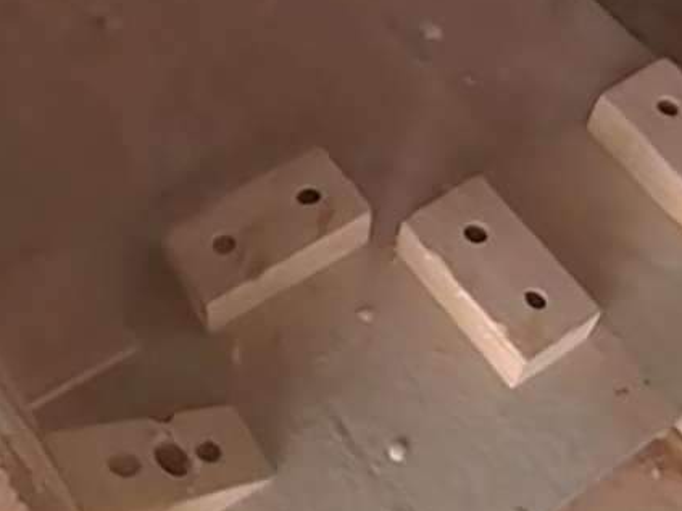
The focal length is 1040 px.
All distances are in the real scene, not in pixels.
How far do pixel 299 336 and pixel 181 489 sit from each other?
0.086 metres

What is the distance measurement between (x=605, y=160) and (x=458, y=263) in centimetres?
10.0

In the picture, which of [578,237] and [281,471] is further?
[578,237]

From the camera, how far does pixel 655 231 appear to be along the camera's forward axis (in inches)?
17.15

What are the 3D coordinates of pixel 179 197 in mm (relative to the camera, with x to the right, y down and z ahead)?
(-66, -24, 428)

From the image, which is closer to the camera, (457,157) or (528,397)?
(528,397)

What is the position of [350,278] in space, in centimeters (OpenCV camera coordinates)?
(0.4, 0.9, 42.2)

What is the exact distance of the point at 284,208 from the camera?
40.7 centimetres

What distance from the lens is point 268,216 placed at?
404 mm

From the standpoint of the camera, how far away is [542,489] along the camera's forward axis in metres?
0.382

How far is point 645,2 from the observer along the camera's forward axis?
1.804ft

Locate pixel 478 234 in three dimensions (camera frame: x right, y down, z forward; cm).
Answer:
(5.3, -0.8, 40.6)

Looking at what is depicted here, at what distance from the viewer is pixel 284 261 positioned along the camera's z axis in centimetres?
39.6

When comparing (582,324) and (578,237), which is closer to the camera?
(582,324)

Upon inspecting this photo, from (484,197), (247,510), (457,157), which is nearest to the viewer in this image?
(247,510)

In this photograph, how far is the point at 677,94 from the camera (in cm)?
44.2

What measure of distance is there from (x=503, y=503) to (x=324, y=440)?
69mm

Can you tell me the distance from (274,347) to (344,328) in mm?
28

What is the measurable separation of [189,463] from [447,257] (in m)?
0.124

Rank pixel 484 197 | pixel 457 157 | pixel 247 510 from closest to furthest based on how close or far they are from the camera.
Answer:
pixel 247 510
pixel 484 197
pixel 457 157

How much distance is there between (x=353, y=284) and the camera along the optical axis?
42.0 cm

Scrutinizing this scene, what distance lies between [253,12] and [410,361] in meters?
0.189

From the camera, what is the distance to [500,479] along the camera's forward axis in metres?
0.384
